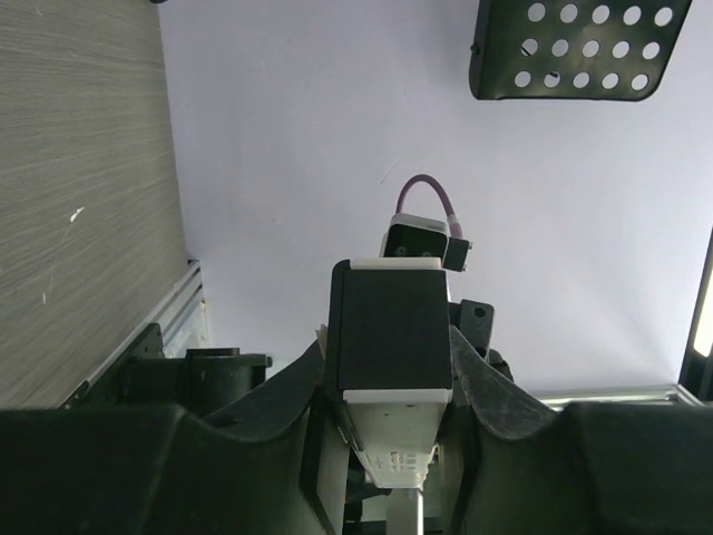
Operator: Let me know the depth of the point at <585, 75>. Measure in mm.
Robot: 648 millimetres.
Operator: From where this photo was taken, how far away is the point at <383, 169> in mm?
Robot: 778 millimetres.
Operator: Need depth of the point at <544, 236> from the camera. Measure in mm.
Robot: 825 millimetres.
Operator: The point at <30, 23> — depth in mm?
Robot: 406 millimetres.
